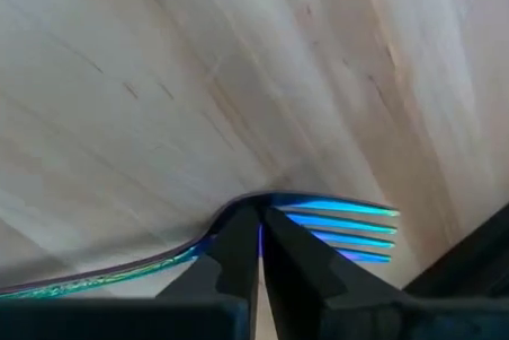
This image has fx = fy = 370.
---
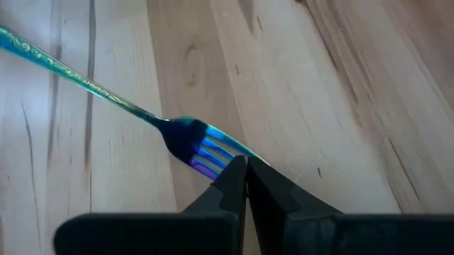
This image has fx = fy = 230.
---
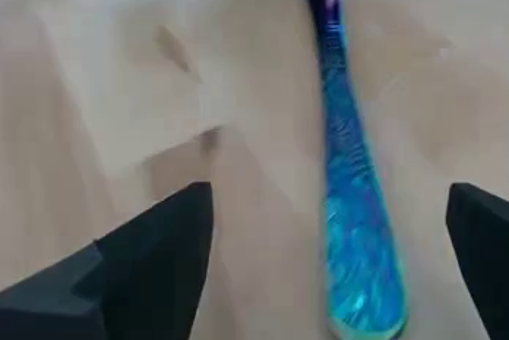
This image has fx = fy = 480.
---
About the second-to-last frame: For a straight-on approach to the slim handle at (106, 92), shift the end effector 89 millimetres left and 24 millimetres up.
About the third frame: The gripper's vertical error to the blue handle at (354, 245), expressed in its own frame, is 17 millimetres down.
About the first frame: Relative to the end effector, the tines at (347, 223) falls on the right.
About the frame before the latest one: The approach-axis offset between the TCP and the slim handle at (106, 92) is 54 millimetres.
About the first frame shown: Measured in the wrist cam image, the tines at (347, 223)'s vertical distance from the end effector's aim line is 10 millimetres down.
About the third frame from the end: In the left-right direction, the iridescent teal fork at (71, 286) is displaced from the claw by 53 millimetres left.
